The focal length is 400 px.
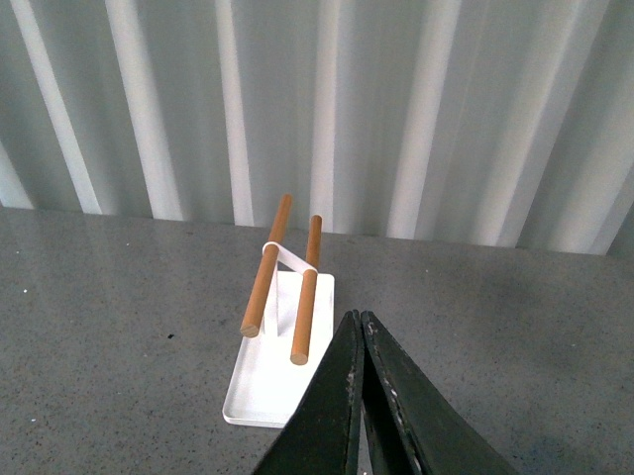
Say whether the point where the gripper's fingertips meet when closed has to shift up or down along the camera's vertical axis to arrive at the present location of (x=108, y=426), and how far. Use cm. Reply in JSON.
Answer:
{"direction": "down", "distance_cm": 15.2}

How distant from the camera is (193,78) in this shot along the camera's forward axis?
61.8 cm

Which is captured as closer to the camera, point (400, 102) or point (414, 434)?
point (414, 434)

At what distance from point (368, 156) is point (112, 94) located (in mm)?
429

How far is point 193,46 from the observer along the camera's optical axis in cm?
59.0

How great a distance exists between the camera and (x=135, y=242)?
0.650 m

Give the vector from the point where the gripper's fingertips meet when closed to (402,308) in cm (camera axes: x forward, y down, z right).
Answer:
(43.5, 6.7, 10.8)

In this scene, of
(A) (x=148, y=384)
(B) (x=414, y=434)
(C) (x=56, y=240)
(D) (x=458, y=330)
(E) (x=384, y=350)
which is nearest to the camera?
(B) (x=414, y=434)

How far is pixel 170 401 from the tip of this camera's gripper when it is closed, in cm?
36.2

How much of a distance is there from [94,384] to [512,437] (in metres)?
0.426

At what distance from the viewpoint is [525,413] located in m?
0.404

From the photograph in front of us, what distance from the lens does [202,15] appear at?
0.561m

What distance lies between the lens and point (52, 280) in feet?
1.831

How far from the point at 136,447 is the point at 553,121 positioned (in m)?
0.668

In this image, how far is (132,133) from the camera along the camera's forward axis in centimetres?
66.2

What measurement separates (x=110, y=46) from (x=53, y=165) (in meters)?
0.266

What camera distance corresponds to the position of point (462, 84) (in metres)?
0.571

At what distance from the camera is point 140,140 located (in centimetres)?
64.7

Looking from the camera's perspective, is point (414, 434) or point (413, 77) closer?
point (414, 434)

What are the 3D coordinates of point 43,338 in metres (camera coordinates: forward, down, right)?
(0.463, 0.113, -0.324)

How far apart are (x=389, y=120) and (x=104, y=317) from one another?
1.624 feet

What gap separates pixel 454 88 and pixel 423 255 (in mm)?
260

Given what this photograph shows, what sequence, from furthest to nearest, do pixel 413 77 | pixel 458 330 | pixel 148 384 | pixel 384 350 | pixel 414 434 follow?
1. pixel 413 77
2. pixel 458 330
3. pixel 148 384
4. pixel 384 350
5. pixel 414 434

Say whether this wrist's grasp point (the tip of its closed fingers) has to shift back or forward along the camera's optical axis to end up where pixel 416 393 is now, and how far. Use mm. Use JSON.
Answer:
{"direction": "back", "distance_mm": 32}

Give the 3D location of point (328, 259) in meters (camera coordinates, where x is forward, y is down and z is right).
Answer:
(0.631, 0.026, 0.019)

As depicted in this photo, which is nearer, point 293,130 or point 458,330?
point 458,330

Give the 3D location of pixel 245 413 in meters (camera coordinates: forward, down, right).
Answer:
(0.387, 0.167, -0.070)
